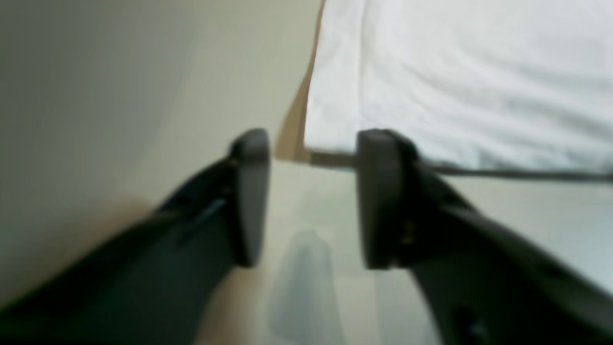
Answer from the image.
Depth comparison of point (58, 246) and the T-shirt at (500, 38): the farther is the T-shirt at (500, 38).
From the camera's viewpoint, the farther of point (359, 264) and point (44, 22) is point (44, 22).
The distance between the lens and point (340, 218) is 16.6 cm.
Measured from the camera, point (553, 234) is 15.5 cm away.
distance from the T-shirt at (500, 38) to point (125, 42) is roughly 26.7 cm
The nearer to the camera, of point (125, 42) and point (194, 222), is point (194, 222).
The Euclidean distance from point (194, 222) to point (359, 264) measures 9.9 cm.
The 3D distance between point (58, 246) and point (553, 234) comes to 25.0 cm.
